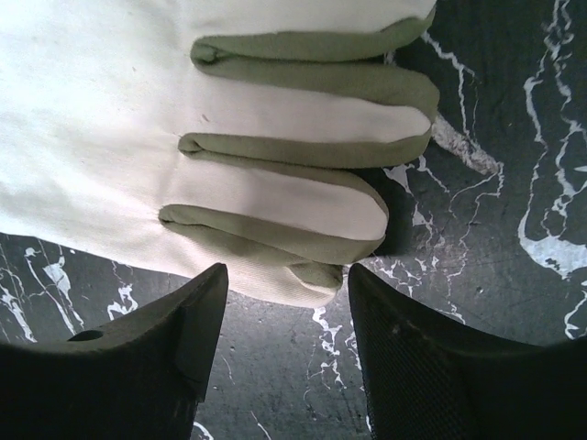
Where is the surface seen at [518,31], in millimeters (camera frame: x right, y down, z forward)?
(72, -62, 115)

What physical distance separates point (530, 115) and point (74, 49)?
0.169 m

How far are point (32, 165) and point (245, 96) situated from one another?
11.1 centimetres

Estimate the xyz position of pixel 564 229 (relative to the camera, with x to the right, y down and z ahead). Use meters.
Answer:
(0.104, 0.002, 0.136)

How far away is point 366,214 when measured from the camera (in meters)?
0.137

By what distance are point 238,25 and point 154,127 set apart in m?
0.052

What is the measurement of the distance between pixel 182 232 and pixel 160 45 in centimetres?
7.5

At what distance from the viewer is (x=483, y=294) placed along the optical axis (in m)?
0.154

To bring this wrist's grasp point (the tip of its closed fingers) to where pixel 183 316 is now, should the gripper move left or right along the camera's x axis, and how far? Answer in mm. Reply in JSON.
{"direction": "left", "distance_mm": 25}

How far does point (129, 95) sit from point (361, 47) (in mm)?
90

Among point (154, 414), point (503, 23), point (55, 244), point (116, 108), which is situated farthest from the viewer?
point (55, 244)

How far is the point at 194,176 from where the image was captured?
14.8cm

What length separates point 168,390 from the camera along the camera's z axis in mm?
79

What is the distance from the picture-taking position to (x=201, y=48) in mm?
125

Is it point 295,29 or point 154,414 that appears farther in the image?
point 295,29

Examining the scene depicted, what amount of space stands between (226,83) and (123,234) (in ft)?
0.283

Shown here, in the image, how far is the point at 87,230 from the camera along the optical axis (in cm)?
17.0

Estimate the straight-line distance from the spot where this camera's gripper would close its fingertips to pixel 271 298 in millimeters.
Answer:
21

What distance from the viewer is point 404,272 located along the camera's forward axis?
157mm

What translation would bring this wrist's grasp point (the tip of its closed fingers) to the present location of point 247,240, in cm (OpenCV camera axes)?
(-1.8, -1.2, 0.5)

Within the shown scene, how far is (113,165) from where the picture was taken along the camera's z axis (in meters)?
0.154

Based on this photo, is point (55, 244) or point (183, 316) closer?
point (183, 316)

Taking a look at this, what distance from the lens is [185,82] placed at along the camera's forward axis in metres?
0.133

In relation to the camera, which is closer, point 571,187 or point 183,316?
point 183,316

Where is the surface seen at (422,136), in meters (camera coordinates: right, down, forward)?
(0.044, -0.030, 0.122)

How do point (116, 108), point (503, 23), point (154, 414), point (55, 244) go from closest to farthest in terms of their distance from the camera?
point (154, 414)
point (503, 23)
point (116, 108)
point (55, 244)

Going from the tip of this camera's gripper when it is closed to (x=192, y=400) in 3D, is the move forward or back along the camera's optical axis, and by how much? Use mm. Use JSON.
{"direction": "back", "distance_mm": 50}
